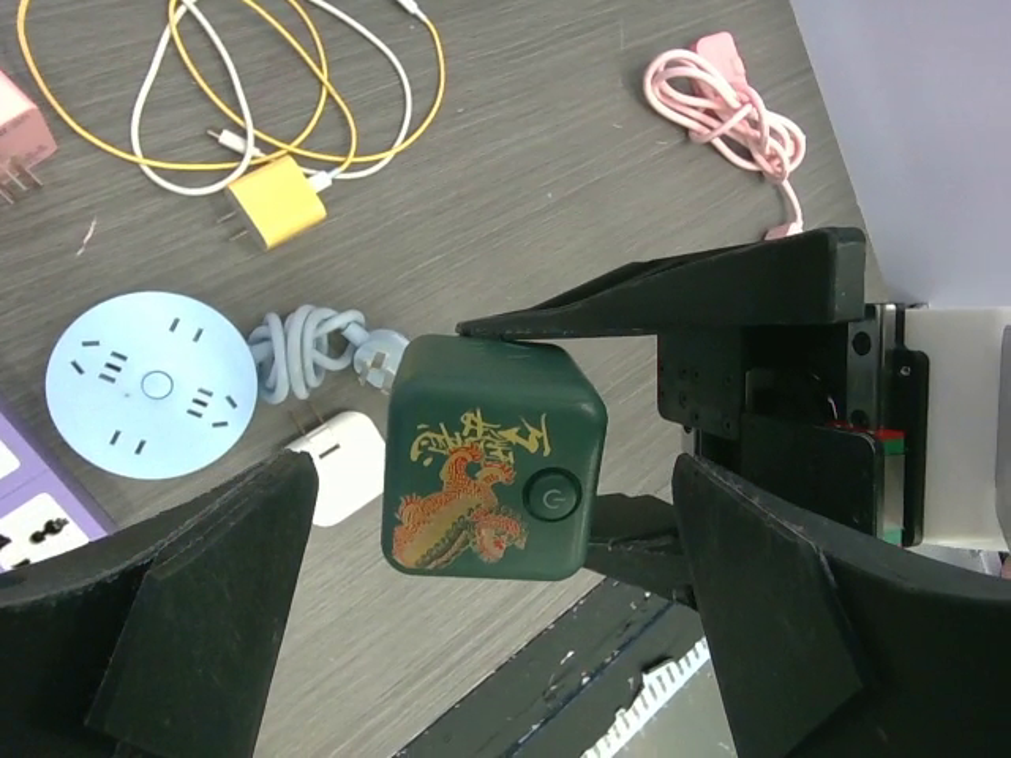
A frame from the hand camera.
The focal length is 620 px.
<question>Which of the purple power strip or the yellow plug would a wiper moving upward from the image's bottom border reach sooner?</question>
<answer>The purple power strip.</answer>
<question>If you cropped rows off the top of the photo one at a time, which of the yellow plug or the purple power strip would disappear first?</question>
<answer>The yellow plug.</answer>
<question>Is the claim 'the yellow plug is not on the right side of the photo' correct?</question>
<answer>Yes.</answer>
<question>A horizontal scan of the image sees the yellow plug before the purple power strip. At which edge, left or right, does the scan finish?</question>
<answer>Left.</answer>
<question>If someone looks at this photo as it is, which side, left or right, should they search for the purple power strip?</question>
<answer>Left.</answer>
